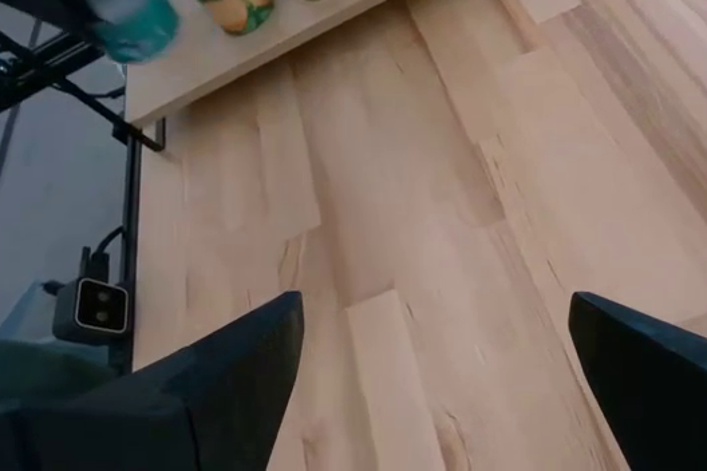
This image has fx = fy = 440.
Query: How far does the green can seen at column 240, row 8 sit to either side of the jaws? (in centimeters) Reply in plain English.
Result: The side offset from the fingertips to the green can seen at column 240, row 8 works out to 16.7 cm left.
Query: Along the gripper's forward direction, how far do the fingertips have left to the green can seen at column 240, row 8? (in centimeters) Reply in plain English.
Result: Moving straight along its axis, the tool tip reaches the level of the green can seen at column 240, row 8 after 37.1 cm.
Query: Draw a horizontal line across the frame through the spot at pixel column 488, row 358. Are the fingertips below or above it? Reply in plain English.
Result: The fingertips appear above the spot at pixel column 488, row 358 in the frame.
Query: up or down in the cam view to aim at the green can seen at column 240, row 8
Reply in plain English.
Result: In the camera picture, the jaws need to travel toward the green can seen at column 240, row 8 by going up.
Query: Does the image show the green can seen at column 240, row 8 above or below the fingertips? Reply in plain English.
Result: In the image, the green can seen at column 240, row 8 is above the fingertips.
